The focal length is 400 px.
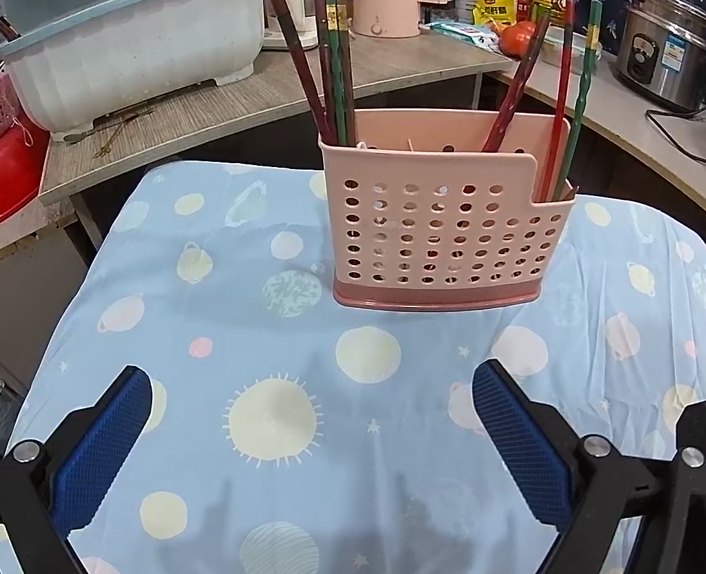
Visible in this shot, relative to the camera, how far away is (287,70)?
0.555 metres

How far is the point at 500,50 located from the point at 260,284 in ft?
2.484

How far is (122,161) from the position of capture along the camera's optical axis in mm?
391

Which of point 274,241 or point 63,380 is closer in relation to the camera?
point 63,380

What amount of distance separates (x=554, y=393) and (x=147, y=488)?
0.301 meters

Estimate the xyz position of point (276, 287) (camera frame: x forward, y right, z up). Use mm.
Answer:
(342, -66, -1)

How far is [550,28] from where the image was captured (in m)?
0.725

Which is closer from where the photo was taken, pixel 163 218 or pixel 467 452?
pixel 467 452

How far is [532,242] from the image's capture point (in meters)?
0.280

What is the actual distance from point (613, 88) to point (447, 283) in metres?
0.743

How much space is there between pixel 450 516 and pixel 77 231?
0.568m

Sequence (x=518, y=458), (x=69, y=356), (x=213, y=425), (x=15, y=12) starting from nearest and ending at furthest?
(x=518, y=458) → (x=213, y=425) → (x=69, y=356) → (x=15, y=12)

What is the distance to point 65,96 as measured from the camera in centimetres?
37.5

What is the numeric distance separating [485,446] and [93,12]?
594mm

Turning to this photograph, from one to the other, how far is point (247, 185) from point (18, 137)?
1.448 ft

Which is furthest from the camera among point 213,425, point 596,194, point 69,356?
point 596,194

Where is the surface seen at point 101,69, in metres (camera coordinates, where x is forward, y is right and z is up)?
(0.383, -0.323, 0.279)

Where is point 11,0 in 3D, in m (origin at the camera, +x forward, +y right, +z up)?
(0.302, -0.499, 0.418)

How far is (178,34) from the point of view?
409mm

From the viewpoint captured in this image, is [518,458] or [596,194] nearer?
[518,458]

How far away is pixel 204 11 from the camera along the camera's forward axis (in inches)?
15.93

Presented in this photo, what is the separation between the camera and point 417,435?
10.14 inches

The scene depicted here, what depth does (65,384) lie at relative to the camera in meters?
0.264
